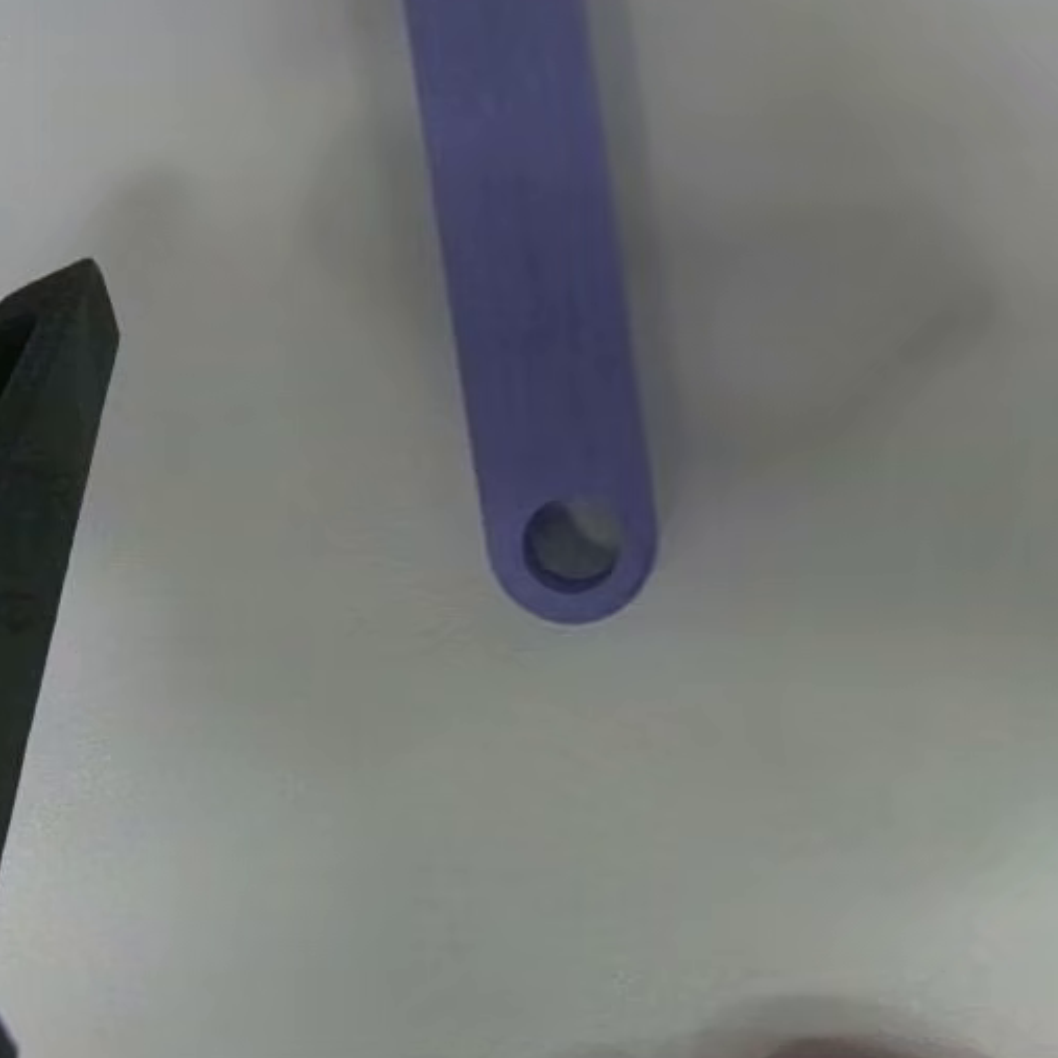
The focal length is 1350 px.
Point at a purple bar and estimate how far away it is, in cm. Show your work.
Pixel: (518, 199)
Opposite edges: (433, 207), (613, 181)
Apparent span = sqrt((613 - 433)^2 + (207 - 181)^2) = 182 px
Actual span: about 1.9 cm
Distance from the camera = focal length * actual span / apparent span = 1350 * 1.9 / 182 = 14.1 cm
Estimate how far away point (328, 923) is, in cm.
15.4
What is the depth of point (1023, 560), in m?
0.142
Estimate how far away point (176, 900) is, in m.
0.156
